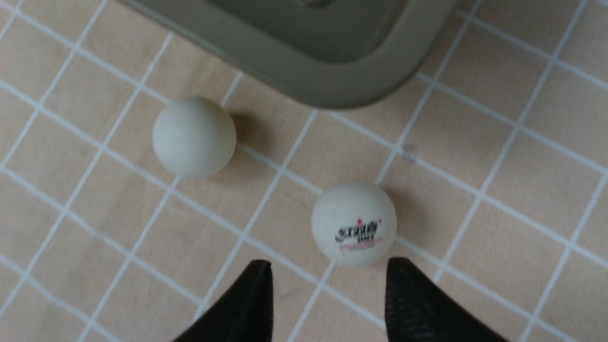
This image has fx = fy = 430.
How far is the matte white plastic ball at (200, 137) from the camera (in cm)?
20.2
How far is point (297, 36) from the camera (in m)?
0.238
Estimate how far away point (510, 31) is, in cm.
22.9
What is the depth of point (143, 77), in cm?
24.7
